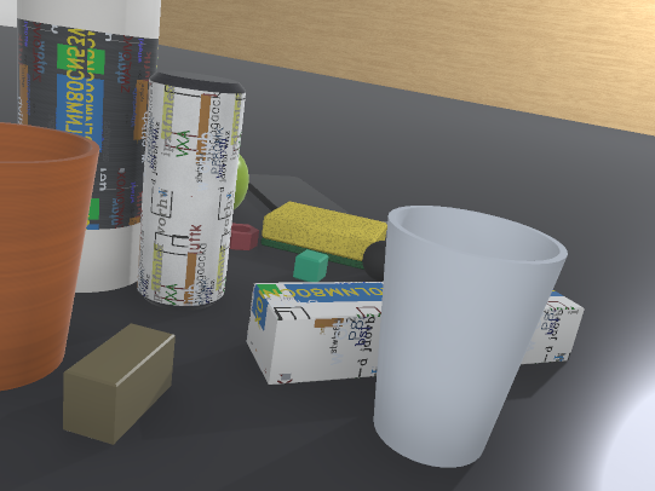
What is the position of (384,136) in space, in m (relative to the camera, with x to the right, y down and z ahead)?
(0.121, -0.234, 1.274)

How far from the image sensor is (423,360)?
0.780 ft

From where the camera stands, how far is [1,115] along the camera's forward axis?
2.777 ft

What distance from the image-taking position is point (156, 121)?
0.322 metres

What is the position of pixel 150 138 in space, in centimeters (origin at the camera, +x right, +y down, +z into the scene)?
(-9.7, -5.9, 32.8)

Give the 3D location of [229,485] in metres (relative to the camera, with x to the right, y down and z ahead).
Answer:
(-0.037, 0.090, 0.225)

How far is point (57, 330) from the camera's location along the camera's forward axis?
269 millimetres

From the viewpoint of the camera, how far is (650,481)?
0.267 m

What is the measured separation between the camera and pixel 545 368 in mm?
357

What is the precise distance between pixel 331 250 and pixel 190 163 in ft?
0.572

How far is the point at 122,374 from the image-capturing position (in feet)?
0.770

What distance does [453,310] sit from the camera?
224 millimetres

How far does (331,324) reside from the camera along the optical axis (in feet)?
0.966

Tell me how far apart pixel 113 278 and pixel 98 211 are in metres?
0.045
